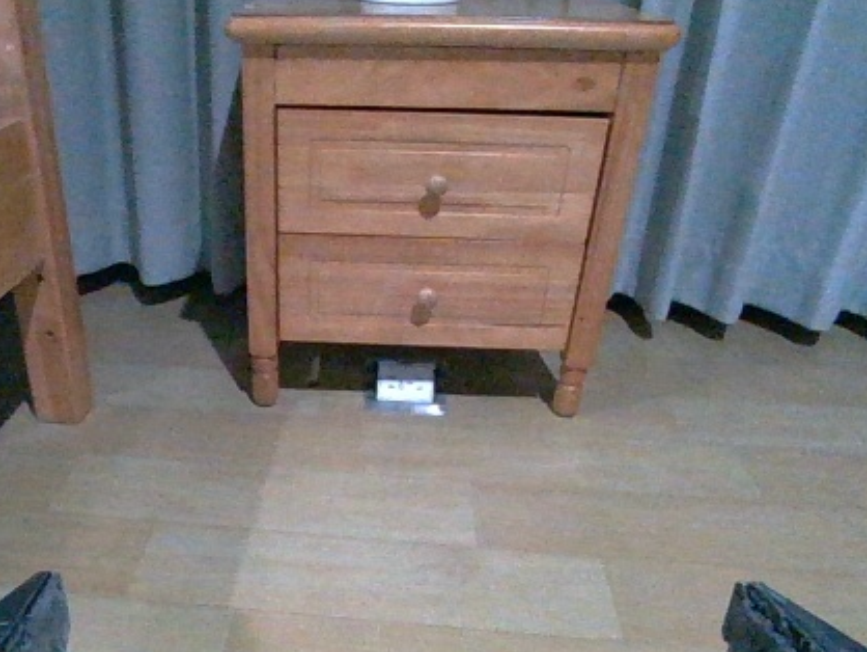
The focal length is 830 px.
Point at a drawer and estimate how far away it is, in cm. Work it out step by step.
Location: (482, 175)
Opposite edges: (278, 169), (598, 180)
Apparent span = √((598 - 278)² + (180 - 169)²) = 320 px
Real span ≈ 37.3 cm
Depth = focal length × real span / apparent span = 830 × 37.3 / 320 = 96.7 cm
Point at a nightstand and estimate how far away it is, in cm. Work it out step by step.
Location: (440, 154)
Opposite edges: (248, 194), (625, 207)
Apparent span = √((625 - 248)² + (207 - 194)²) = 377 px
Real span ≈ 44.4 cm
Depth = focal length × real span / apparent span = 830 × 44.4 / 377 = 97.8 cm
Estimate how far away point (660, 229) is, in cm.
127.5
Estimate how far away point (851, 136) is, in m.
1.170
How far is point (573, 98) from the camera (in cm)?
90.8
